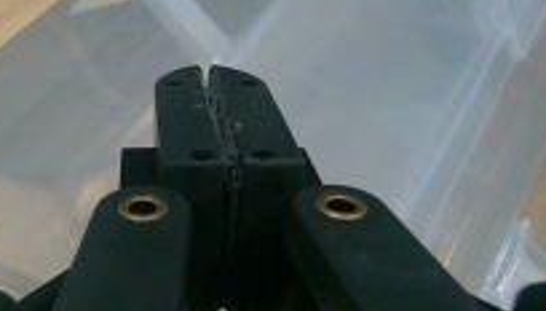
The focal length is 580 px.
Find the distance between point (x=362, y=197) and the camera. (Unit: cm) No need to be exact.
8 cm
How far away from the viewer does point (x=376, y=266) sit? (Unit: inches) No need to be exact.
3 in
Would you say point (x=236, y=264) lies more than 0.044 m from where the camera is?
yes
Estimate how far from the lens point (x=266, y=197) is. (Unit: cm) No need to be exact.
9 cm
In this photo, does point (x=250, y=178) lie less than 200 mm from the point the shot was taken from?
yes
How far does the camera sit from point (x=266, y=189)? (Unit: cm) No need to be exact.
9 cm
